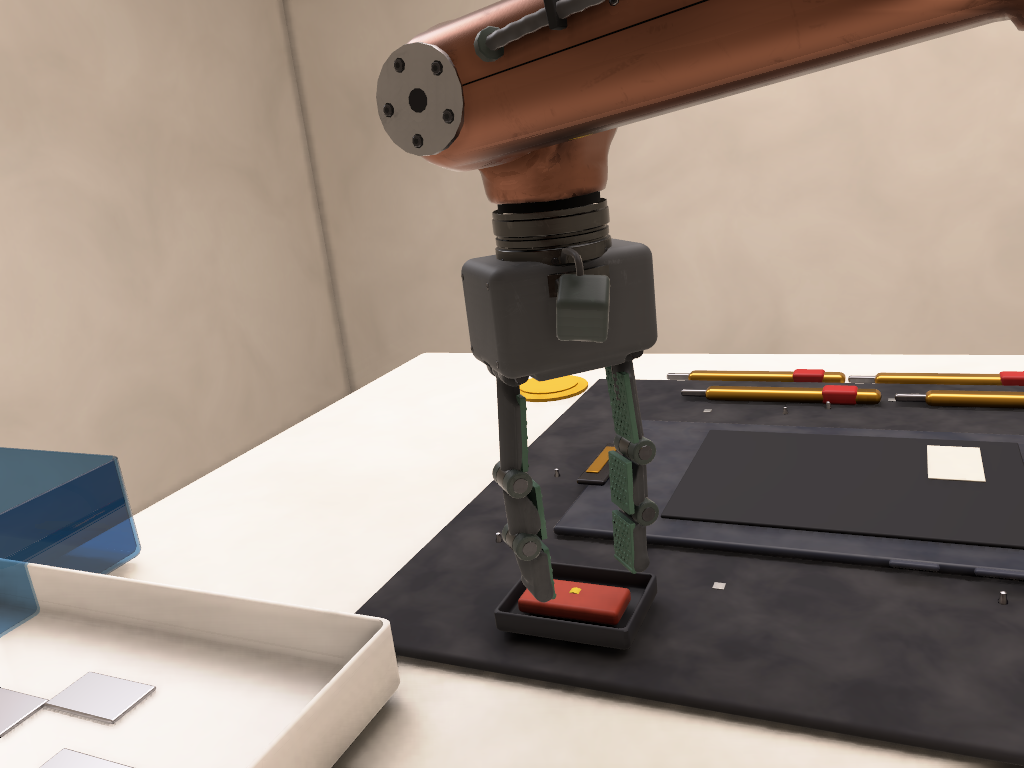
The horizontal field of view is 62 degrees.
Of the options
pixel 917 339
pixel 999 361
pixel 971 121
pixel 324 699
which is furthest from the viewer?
pixel 917 339

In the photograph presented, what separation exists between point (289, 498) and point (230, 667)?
303 mm

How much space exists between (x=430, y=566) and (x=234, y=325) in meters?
2.690

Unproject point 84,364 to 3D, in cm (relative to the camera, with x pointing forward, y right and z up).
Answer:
(257.8, -128.3, 5.9)

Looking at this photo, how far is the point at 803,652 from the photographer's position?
19.94 inches

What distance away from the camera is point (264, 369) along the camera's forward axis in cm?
330.0

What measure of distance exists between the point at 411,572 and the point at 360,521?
13.8 centimetres

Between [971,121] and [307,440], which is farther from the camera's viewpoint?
[971,121]

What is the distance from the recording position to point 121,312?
2.696 metres

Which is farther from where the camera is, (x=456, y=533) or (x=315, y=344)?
(x=315, y=344)

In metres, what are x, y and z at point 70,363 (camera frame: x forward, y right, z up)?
(2.535, -1.303, 0.060)

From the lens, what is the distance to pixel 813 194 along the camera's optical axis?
2790 mm

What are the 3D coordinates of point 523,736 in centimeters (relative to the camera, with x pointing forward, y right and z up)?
(47.9, 0.6, -19.7)

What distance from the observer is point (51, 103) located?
246.4 cm

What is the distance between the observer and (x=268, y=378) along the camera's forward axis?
3.322 m

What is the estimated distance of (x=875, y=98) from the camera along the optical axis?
2634 mm

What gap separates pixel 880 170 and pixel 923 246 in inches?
10.85

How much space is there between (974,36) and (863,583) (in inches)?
97.86

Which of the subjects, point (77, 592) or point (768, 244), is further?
point (768, 244)

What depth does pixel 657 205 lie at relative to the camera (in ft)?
9.864

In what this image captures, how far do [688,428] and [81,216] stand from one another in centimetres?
230.9

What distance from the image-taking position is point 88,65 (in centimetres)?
257.2

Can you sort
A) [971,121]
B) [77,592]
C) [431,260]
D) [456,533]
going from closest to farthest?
1. [77,592]
2. [456,533]
3. [971,121]
4. [431,260]
